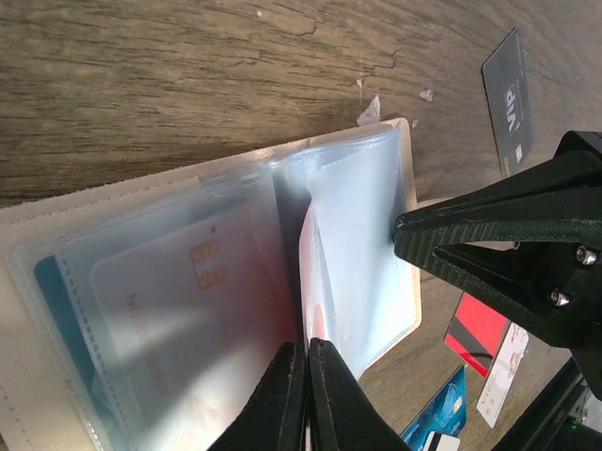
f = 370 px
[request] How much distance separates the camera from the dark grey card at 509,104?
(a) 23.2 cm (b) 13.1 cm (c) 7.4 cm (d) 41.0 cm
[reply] a
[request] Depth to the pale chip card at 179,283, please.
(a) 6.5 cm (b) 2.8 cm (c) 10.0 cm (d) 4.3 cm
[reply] c
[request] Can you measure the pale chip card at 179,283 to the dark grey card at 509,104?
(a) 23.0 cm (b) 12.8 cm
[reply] a
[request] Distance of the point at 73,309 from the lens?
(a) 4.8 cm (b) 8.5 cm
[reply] b
